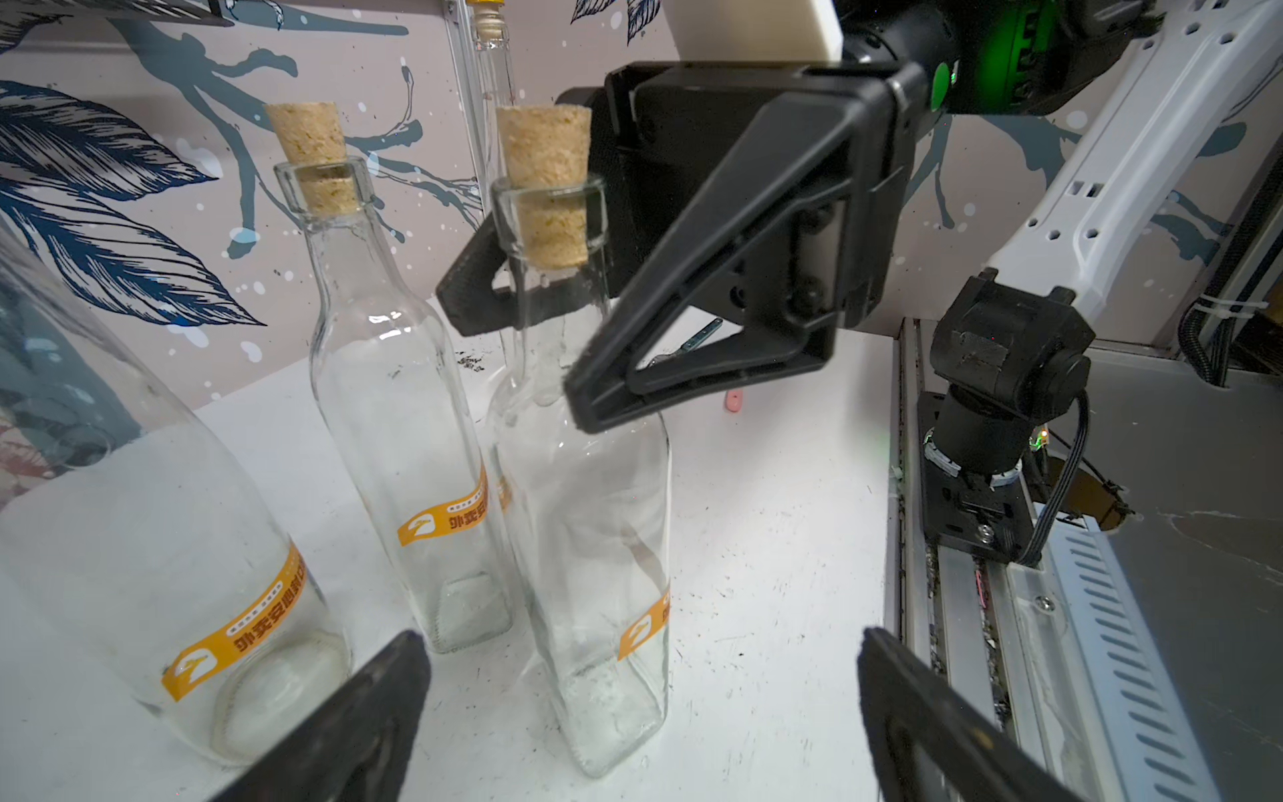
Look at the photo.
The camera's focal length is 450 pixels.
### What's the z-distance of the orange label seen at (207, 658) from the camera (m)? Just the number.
0.191

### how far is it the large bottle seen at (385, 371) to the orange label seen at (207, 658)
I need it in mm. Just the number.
138

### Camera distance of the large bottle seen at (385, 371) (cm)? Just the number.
18.8

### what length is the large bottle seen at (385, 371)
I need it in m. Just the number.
0.253

